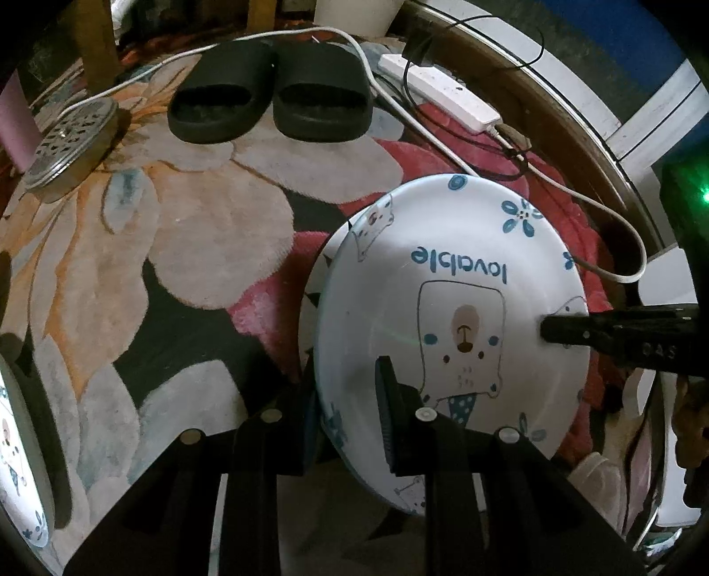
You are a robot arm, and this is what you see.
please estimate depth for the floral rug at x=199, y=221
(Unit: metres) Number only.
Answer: 0.17
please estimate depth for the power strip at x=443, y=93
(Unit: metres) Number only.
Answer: 0.27
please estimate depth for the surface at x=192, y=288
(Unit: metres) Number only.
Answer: 0.15
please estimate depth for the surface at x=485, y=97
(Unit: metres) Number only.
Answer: 0.37
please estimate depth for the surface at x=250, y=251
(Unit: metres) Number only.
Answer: 0.17
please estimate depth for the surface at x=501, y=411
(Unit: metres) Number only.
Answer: 0.14
